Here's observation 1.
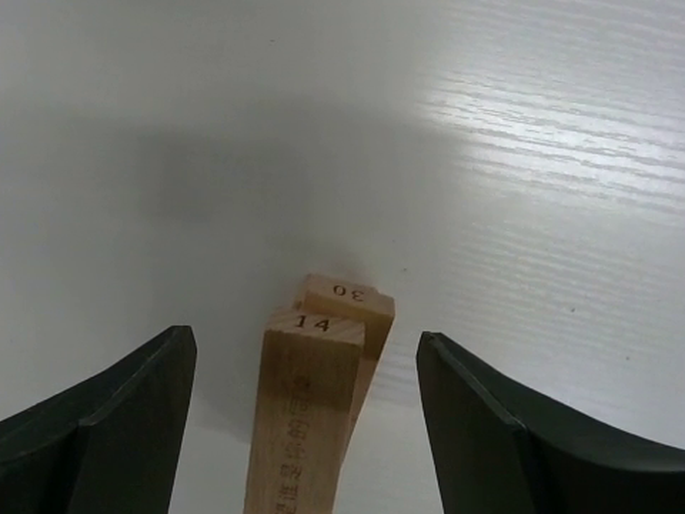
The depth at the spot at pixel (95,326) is 0.203 metres.
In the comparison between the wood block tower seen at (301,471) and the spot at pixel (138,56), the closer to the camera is the wood block tower seen at (301,471).
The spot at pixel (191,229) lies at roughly 0.190 metres from the camera.
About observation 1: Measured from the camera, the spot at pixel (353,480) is 0.214 metres away.
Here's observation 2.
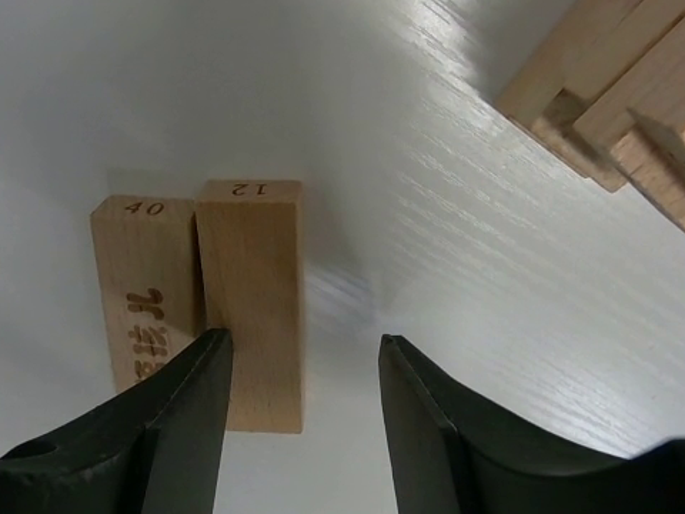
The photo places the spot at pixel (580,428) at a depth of 0.182 metres.
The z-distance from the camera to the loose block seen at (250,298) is 0.141 metres.
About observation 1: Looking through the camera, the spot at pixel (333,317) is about 0.148 metres away.
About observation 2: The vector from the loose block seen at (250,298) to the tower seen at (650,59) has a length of 0.097 metres.
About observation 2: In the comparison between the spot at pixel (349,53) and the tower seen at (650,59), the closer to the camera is the tower seen at (650,59).
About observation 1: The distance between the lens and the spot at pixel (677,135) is 0.173 metres.
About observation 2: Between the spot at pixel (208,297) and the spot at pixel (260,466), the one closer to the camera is the spot at pixel (208,297).
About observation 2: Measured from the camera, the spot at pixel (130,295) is 0.143 metres away.
